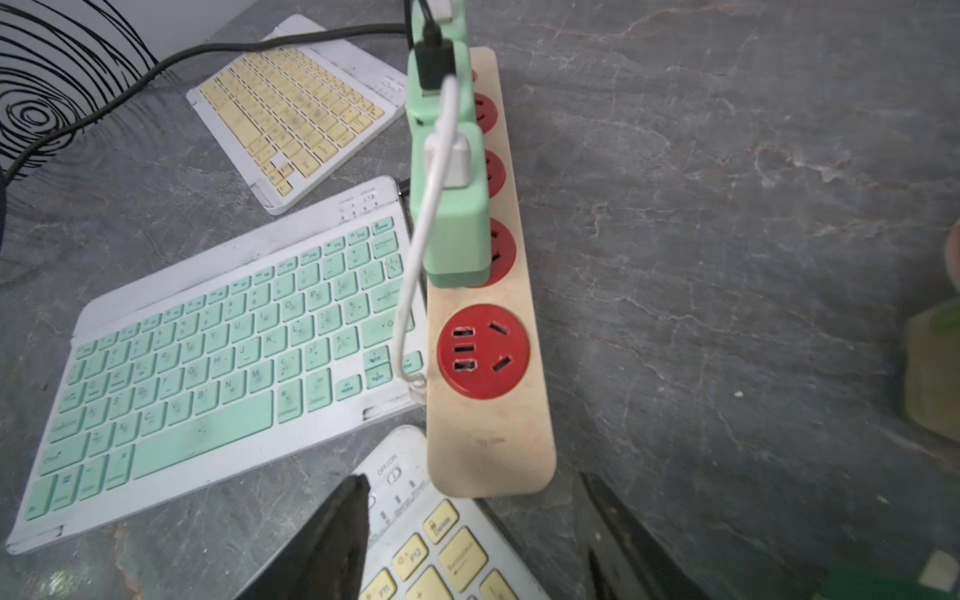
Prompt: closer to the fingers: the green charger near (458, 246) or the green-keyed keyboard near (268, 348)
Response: The green charger.

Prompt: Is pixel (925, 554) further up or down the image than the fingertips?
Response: Down.

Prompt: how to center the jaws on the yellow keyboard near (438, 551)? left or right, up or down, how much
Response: Left by 1.3 cm, down by 5.3 cm.

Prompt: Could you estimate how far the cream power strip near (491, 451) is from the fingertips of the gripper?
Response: 2.2 cm.

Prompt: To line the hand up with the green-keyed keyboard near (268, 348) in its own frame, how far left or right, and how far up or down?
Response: Left by 11.6 cm, down by 2.1 cm.

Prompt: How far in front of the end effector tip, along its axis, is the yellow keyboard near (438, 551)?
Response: 1.4 cm.

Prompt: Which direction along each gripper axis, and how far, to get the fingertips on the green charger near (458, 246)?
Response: Left by 0.5 cm, up by 4.9 cm, forward by 5.3 cm.

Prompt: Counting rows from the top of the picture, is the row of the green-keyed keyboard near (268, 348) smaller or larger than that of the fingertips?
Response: Smaller.

